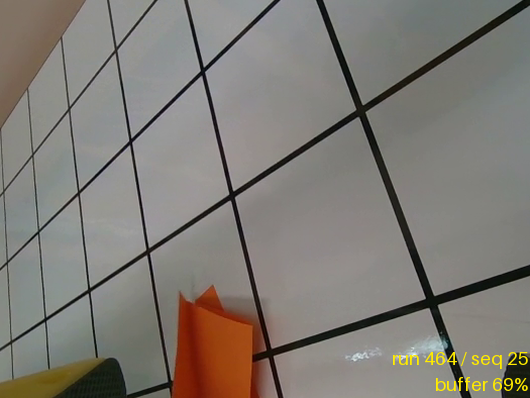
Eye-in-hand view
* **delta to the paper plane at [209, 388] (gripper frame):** 6.1 cm to the left, 12.3 cm down and 10.7 cm forward
